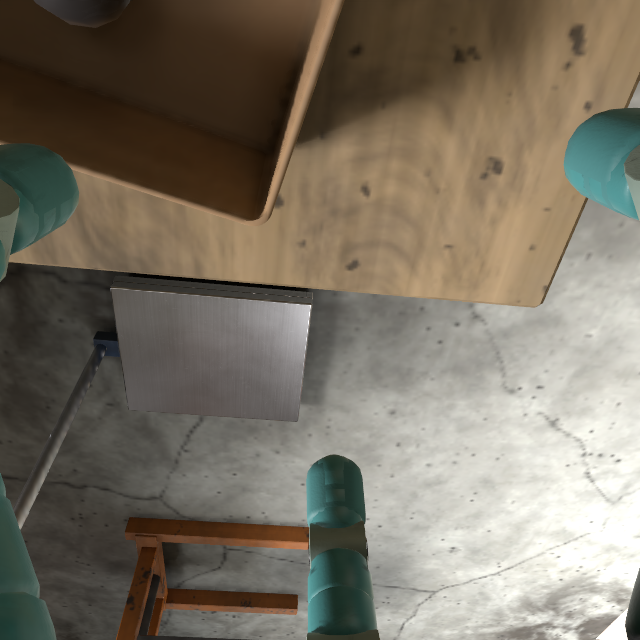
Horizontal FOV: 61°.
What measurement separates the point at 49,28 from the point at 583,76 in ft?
1.018

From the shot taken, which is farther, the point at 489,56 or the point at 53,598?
the point at 53,598

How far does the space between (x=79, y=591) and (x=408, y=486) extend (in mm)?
1599

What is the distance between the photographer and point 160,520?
2.102 metres

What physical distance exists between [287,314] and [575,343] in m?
0.854

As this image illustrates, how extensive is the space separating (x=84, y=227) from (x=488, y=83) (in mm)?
284

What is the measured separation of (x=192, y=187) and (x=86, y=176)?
12.7 centimetres

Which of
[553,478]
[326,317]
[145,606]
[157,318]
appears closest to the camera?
[157,318]

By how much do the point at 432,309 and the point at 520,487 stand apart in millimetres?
916

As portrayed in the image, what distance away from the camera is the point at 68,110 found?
0.294 meters

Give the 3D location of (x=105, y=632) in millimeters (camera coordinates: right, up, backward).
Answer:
(-1062, -1547, -2692)

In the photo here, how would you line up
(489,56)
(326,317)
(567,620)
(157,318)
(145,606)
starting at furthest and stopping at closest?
(567,620) → (145,606) → (326,317) → (157,318) → (489,56)

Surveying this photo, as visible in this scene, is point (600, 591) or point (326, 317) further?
point (600, 591)

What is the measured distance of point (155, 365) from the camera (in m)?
1.528

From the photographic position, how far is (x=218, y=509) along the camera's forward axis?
6.815ft

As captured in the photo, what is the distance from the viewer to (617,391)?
1.710 meters

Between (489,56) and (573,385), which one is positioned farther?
(573,385)

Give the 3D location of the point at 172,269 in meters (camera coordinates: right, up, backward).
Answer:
(-0.110, 0.038, -0.405)

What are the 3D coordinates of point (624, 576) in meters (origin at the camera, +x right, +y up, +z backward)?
(1.340, -1.129, -2.393)

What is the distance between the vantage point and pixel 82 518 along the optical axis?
2108mm

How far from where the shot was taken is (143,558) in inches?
80.61

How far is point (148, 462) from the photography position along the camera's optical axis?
6.257 ft

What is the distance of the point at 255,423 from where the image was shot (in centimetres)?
179.0
